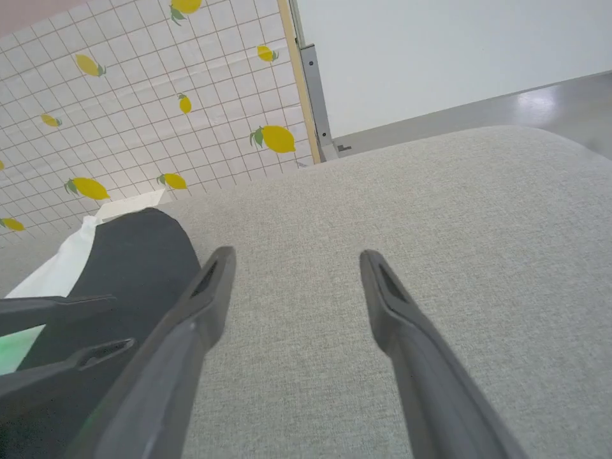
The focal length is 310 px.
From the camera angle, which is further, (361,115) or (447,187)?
(361,115)

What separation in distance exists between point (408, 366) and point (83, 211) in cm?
113.3

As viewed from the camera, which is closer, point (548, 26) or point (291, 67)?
point (291, 67)

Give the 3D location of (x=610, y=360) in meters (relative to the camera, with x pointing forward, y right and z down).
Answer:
(0.168, 0.159, 0.069)

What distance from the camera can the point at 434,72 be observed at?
979 millimetres

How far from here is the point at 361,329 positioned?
0.206m

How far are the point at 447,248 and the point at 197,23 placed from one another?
0.730m

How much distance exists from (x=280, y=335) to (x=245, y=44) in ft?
2.359

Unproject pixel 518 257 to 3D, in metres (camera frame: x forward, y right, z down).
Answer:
(0.230, 0.149, 0.020)

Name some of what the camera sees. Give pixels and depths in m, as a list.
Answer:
- plain white wall [451,50]: 0.944 m
- white grid-patterned panel [132,127]: 0.811 m

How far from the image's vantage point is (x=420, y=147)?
0.390 meters

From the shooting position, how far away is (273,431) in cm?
17.1

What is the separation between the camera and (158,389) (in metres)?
0.059

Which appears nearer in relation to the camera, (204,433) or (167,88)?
(204,433)

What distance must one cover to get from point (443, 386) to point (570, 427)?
14.2 cm

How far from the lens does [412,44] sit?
36.31 inches

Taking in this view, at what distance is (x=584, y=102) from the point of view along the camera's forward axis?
42.11 inches

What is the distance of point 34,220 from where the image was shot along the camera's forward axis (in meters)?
0.968
